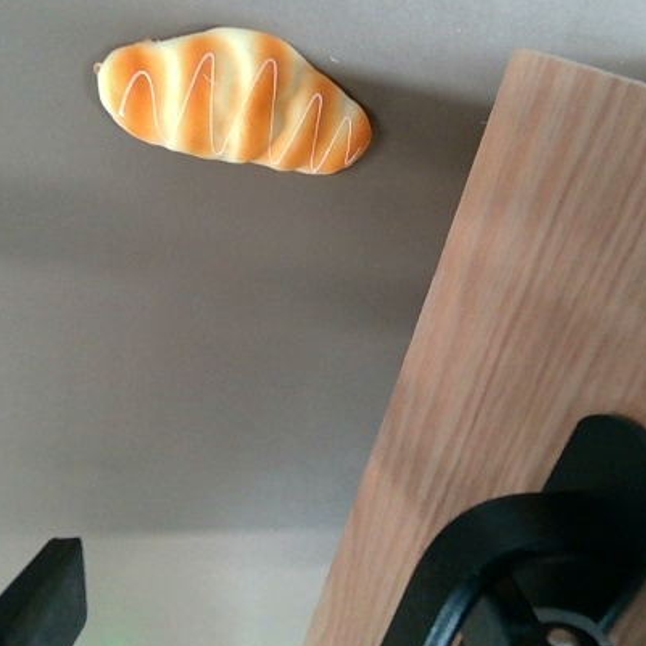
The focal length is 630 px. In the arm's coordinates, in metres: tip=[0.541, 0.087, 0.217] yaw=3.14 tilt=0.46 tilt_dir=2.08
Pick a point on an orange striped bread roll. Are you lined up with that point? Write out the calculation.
Orange striped bread roll: pixel (229, 95)
Spot straight below the gripper: (193, 208)
Offset right in the picture ≈ 0.020 m
Offset up in the picture ≈ 0.066 m
Picture right, in the arm's axes = (cos(yaw), sin(yaw)) = (cos(3.14), sin(3.14)) = (-1.000, 0.002)
Picture up, in the arm's axes = (-sin(yaw), cos(yaw)) = (-0.002, -1.000)
Move = offset right · picture right + offset up · picture up = 0.020 · (-1.000, 0.002) + 0.066 · (-0.002, -1.000) = (-0.020, -0.066) m
Goal = tip + move = (0.541, 0.087) + (-0.020, -0.066) = (0.521, 0.021) m
Distance to move = √((-0.020)² + (-0.066)²) = 0.069 m
Lined up (within 0.02 m)? 0.069 ≥ 0.02, so no
